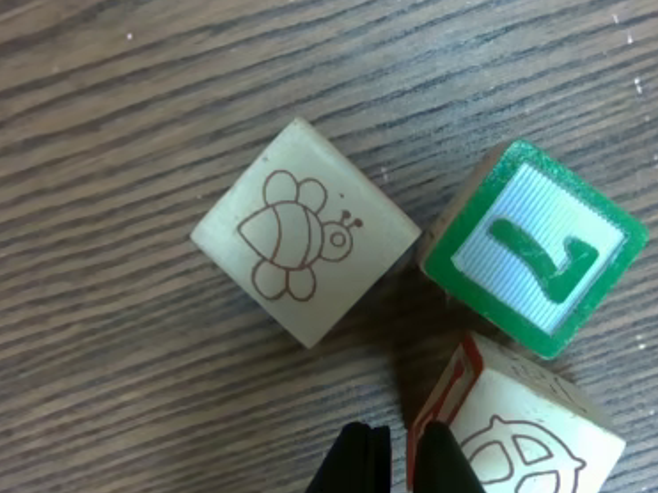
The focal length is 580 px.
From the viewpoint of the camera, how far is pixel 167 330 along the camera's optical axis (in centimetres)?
14.0

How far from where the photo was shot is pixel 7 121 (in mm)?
140

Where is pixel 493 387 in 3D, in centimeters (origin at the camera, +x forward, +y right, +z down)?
(10.2, 3.0, 2.5)

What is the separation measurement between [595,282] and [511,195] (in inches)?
0.83

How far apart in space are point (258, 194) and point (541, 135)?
65 mm

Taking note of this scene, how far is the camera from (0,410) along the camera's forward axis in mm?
147

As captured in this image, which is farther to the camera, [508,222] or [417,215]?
[417,215]

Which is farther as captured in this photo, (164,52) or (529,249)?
(164,52)

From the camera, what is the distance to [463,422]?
0.103 metres

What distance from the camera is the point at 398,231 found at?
0.331 feet

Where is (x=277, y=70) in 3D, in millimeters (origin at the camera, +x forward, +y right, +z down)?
(131, -11, -39)

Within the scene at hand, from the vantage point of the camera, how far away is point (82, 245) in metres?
0.140

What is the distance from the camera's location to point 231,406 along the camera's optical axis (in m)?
0.140

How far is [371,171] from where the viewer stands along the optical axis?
0.428 ft

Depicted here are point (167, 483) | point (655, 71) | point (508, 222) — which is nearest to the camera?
point (508, 222)

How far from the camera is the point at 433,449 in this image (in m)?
0.081

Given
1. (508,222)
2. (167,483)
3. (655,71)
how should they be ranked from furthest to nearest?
(167,483)
(655,71)
(508,222)

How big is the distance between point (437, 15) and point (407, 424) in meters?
0.094

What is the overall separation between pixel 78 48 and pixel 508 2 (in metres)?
0.097

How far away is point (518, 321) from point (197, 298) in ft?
0.245

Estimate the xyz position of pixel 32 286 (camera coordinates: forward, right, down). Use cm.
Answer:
(14.3, -7.0, 0.9)

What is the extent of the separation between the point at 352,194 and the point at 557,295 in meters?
0.040
